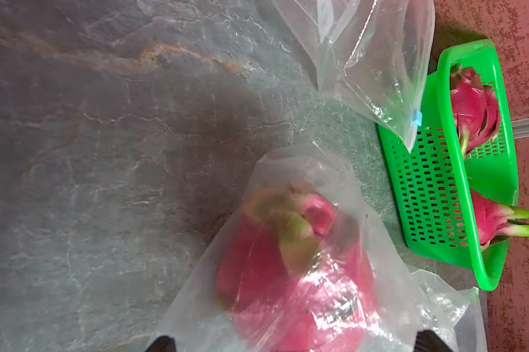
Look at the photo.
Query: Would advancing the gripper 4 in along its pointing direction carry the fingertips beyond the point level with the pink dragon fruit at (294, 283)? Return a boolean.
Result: true
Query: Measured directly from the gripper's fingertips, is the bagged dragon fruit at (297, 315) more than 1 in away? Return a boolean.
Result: true
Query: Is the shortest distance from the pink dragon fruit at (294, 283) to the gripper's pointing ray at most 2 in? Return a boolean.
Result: true
